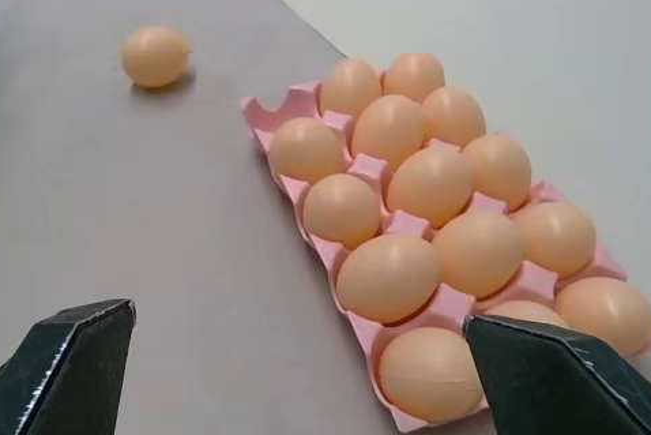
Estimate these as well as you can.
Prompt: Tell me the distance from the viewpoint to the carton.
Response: 0.233m

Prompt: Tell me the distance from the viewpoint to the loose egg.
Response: 0.358m

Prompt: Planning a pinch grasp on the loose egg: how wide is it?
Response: 0.046m

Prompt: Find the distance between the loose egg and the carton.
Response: 0.247m

